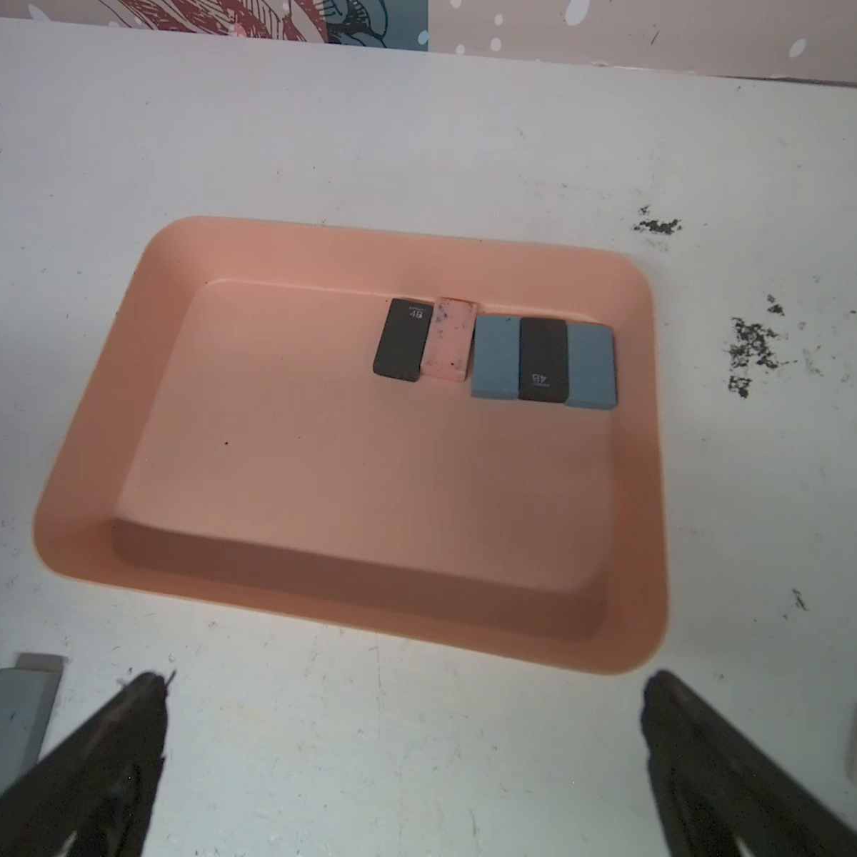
the pink rubber eraser near (453, 313) along-axis offset from the gripper tips (cm) = 20.9
the pink rubber eraser near (453, 313) up/down from approach axis (gripper frame) (cm) = up 1.8
the pink rubber eraser near (453, 313) lateral offset from the gripper axis (cm) = right 2.6
L/R of the blue-stained grey eraser near (496, 328) w.r.t. gripper = right
range to the blue-stained grey eraser near (496, 328) (cm) = 26.8
